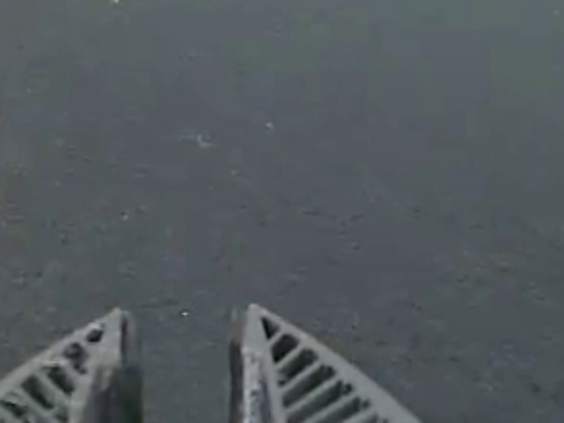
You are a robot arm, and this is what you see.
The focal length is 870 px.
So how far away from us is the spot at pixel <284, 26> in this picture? Approx. 353 millimetres.
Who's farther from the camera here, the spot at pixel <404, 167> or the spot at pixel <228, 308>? The spot at pixel <404, 167>.
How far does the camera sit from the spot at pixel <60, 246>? Approx. 265 millimetres.
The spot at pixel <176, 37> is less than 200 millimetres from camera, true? Nope.
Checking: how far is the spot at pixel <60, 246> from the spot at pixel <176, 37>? Approx. 115 millimetres.
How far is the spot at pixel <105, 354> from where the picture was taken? Approx. 117 millimetres.
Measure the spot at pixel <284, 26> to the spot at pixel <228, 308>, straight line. Approx. 144 millimetres.
